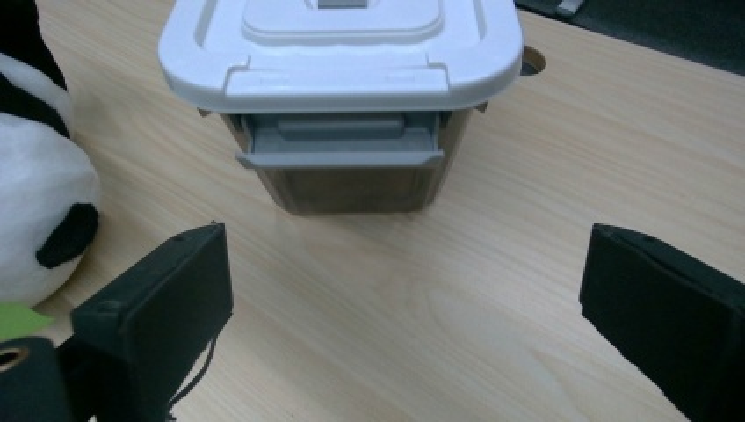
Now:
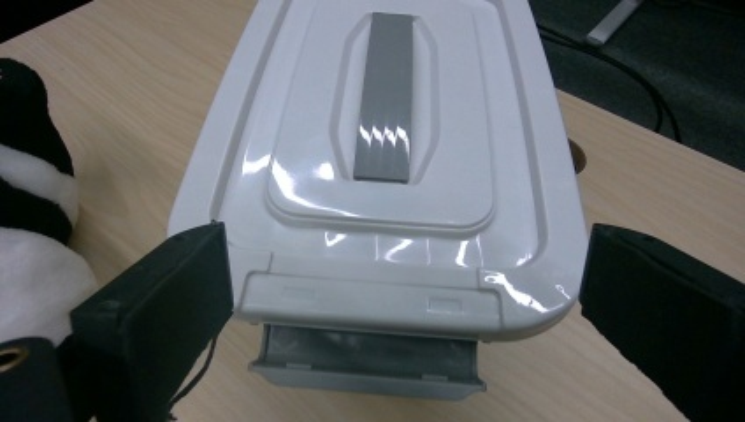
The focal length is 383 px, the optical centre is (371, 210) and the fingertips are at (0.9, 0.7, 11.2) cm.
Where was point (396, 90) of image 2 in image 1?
out of view
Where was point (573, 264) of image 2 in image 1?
[507, 42]
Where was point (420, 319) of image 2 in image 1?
[379, 90]
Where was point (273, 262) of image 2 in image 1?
[250, 62]
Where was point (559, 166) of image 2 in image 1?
out of view
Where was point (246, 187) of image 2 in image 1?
[226, 18]
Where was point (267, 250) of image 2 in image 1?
[245, 54]
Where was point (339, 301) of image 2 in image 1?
[308, 80]
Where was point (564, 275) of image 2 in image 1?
[501, 49]
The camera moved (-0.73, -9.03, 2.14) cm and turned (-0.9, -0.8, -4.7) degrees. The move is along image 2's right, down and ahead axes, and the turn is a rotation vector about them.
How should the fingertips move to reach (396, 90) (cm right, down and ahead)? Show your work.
In image 1: out of view, so can't triangulate
Depth by eye ≈ 18.9 cm
Right of the camera = (x - centre x) × depth / focal length = (396 - 371) × 18.9 / 383 = 1.2 cm
Down from the camera = (y - centre y) × depth / focal length = (90 - 210) × 18.9 / 383 = -5.9 cm
Offset = (right, down, depth) - fingertips = (1.2, -5.9, 18.9) - (0.9, 0.7, 11.2) = (0.3, -6.6, 7.7) cm
Would the fingertips close on that exact spot? no
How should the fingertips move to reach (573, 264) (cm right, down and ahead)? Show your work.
In image 1: (507, 42)
Lens distortion: small
With the camera's turn undone = (507, 42) rotated by (0.9, 0.8, 4.7) degrees = (528, 46)
Disparity in y = 46 - 264 = -218 px
Pixels from centre = 46 - 210 = -164 px
Depth = (focal length × move down - pixels from centre × move ahead) / disparity = (383 × (-9.03) - (-164) × 2.14) / (-218) = (-3458.49 - (-350.96)) / (-218) = -3107.53 / (-218) = 14.3 cm
Right of the camera = (x - centre x) × depth / focal length = (573 - 371) × 14.3 / 383 = 7.5 cm
Down from the camera = (y - centre y) × depth / focal length = (264 - 210) × 14.3 / 383 = 2.0 cm
Offset = (right, down, depth) - fingertips = (7.5, 2.0, 14.3) - (0.9, 0.7, 11.2) = (6.6, 1.3, 3.1) cm
Would the fingertips close on that exact spot? no
